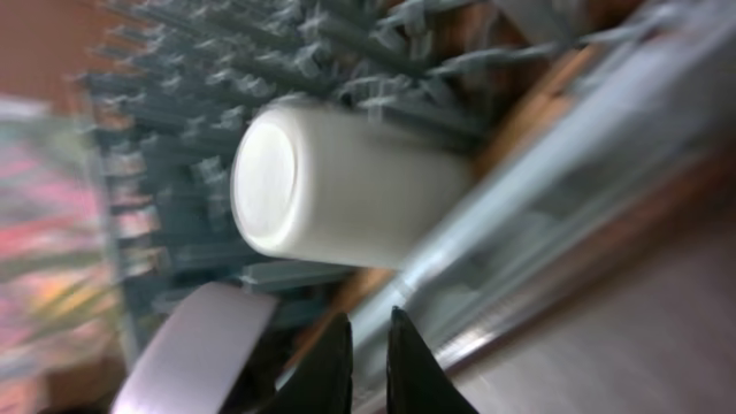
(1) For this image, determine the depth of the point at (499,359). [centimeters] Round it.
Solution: The point at (499,359) appears at a camera distance of 19 cm.
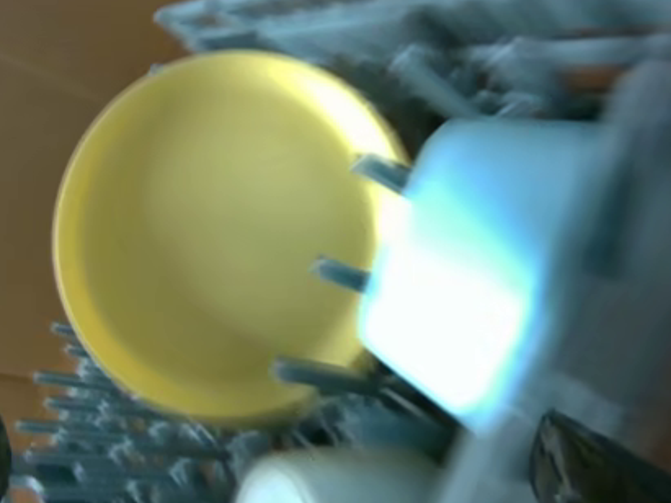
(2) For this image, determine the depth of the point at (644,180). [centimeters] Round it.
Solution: The point at (644,180) appears at a camera distance of 18 cm.
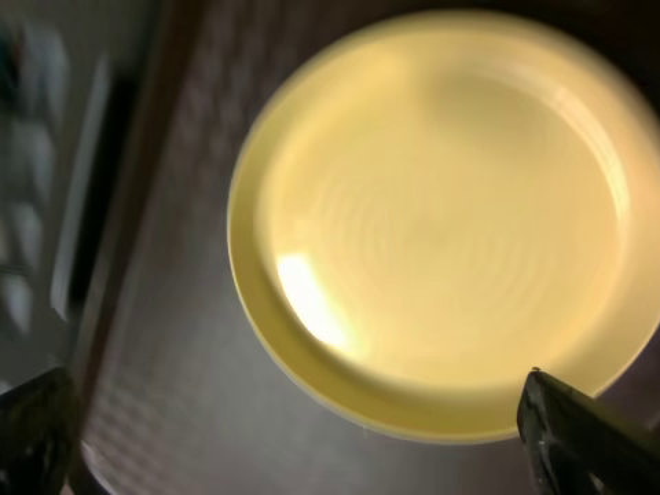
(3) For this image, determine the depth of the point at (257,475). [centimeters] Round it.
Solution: The point at (257,475) appears at a camera distance of 28 cm.
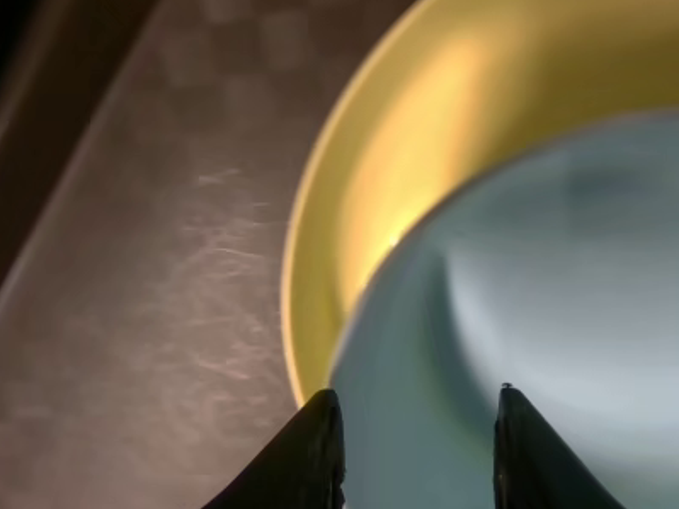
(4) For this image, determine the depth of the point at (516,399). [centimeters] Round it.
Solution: The point at (516,399) appears at a camera distance of 9 cm.
